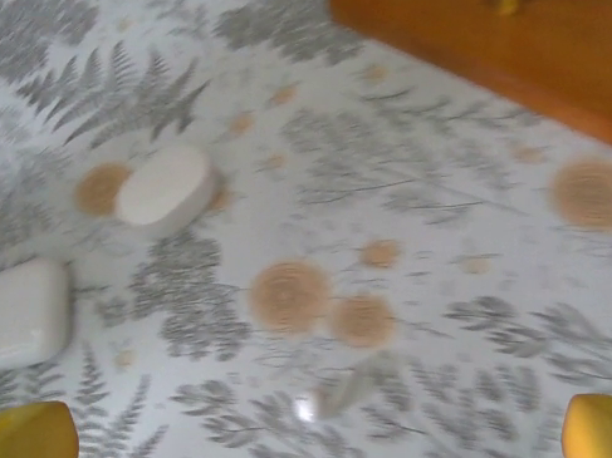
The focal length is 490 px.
depth reading for the surface at x=486, y=449:
21.0 cm
proximity winner the surface at x=277, y=356 vs the surface at x=584, y=13:
the surface at x=277, y=356
range to the surface at x=559, y=393:
21.6 cm
